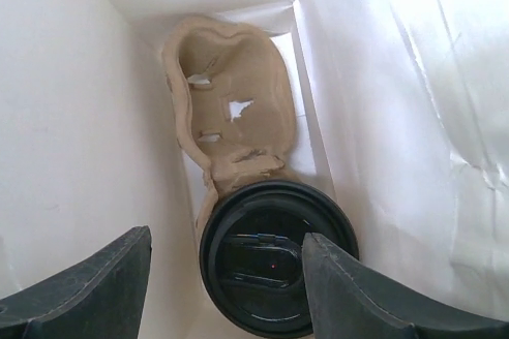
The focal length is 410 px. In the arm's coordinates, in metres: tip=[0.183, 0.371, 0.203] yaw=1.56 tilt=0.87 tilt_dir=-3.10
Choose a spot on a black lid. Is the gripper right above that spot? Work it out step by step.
Black lid: pixel (249, 258)
Spot straight below the gripper: (235, 226)
Offset right in the image: about 0.008 m
Offset up in the image: about -0.018 m
Image right, in the arm's axes = (cos(yaw), sin(yaw)) = (cos(1.56), sin(1.56)) = (0.011, 1.000)
Image up, in the arm's axes = (-sin(yaw), cos(yaw)) = (-1.000, 0.011)
Move = offset right * image right + offset up * image up = 0.008 * (0.011, 1.000) + (-0.018) * (-1.000, 0.011) = (0.018, 0.008) m
Goal = tip + move = (0.183, 0.371) + (0.018, 0.008) = (0.201, 0.379) m
Distance to move = sqrt(0.018^2 + 0.008^2) = 0.01970 m
Lined up (within 0.02 m)? 0.01970 < 0.02, so yes
